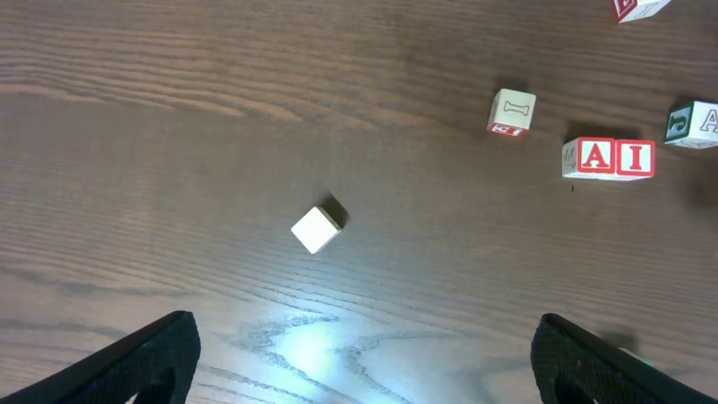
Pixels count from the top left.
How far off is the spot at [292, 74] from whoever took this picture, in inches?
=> About 14.1 in from the camera.
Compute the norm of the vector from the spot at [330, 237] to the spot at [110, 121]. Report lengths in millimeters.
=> It comes to 269 mm.
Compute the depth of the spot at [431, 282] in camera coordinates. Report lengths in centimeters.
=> Close to 33.5 cm.
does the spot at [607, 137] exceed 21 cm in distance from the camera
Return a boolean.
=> true
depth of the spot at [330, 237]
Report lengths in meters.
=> I'd estimate 0.317 m.
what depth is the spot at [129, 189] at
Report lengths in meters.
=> It's 0.372 m away.
